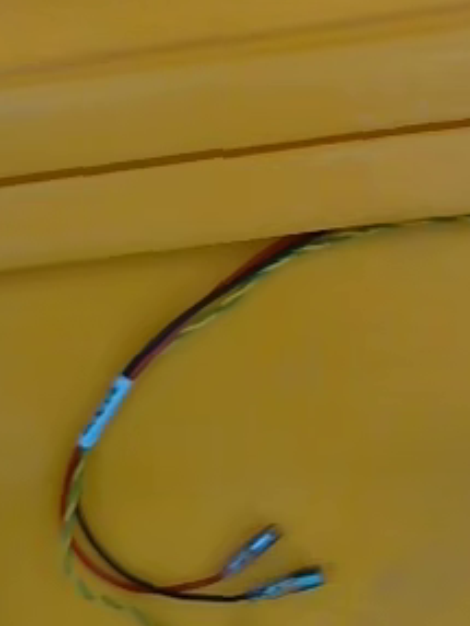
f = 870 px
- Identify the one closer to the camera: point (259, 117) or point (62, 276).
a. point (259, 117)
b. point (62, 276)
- a. point (259, 117)
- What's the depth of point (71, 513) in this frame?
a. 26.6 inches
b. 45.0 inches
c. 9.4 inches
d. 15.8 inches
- c. 9.4 inches
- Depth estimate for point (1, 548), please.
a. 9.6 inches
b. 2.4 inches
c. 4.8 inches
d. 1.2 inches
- a. 9.6 inches
